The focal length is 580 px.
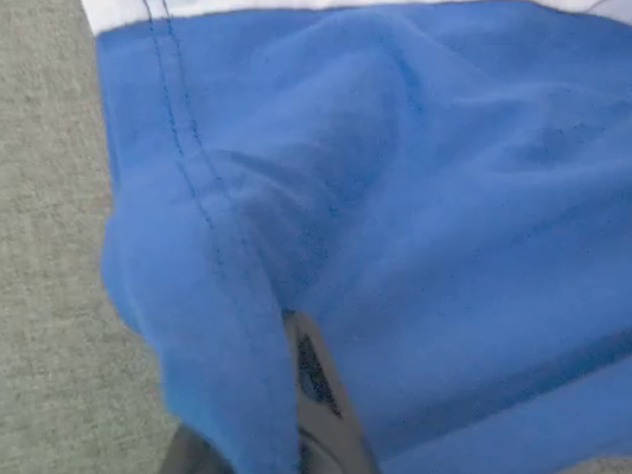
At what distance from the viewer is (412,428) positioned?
0.386 ft

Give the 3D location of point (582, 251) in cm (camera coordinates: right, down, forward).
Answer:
(6.0, 0.3, 13.7)

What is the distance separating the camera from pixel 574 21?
179 mm

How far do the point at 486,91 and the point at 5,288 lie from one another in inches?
4.79

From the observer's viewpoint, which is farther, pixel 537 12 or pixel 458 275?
pixel 537 12

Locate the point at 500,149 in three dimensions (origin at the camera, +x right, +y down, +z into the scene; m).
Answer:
(0.043, -0.020, 0.141)

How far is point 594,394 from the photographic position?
0.416ft

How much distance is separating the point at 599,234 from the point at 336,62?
0.246 feet

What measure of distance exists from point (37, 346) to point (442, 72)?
4.49 inches

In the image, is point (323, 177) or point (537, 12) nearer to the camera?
point (323, 177)

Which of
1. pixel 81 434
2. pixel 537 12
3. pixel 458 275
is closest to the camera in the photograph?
pixel 81 434

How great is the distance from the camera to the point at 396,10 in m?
0.167

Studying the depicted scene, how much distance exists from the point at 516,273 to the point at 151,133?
0.089 meters

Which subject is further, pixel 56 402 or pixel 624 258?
pixel 624 258

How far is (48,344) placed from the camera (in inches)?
4.51

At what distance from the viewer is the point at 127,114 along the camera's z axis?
0.455 feet

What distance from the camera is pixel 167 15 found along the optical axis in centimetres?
15.3

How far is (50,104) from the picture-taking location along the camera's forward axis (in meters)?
0.139

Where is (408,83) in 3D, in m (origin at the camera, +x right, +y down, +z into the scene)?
(0.023, -0.038, 0.149)

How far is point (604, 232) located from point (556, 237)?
0.48 inches

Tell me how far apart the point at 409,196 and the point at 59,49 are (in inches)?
3.78

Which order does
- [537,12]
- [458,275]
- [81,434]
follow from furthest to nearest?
[537,12]
[458,275]
[81,434]

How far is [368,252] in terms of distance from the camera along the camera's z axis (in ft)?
0.422
